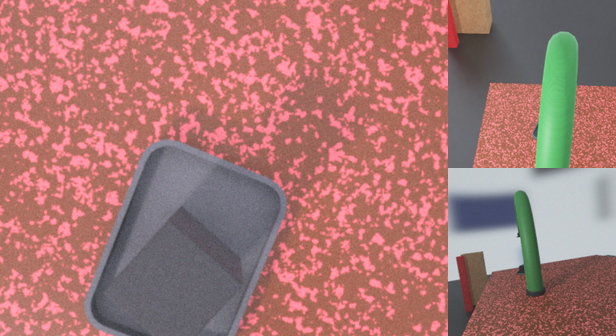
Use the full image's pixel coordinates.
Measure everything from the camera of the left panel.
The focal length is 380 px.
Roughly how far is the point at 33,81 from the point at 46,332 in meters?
0.175

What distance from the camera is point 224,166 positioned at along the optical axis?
10.26 inches

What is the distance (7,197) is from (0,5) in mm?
129

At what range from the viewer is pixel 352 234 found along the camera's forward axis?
26.4cm

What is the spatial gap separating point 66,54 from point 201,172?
0.399 ft

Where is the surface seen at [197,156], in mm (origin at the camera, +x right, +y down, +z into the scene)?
(-18, -8, 261)

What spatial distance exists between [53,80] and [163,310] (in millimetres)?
170

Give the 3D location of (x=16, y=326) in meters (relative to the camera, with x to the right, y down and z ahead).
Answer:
(-0.146, 0.112, 0.269)

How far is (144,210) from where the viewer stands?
26.2 centimetres

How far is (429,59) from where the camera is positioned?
0.259 meters

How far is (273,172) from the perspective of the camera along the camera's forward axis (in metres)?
0.263

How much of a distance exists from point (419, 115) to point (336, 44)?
0.252ft

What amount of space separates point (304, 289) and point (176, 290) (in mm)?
104

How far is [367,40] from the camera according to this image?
0.259m

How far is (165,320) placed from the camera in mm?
209

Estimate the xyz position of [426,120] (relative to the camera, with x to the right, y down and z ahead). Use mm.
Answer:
(142, -34, 261)

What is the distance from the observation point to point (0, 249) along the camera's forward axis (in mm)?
268

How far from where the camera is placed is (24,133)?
265mm
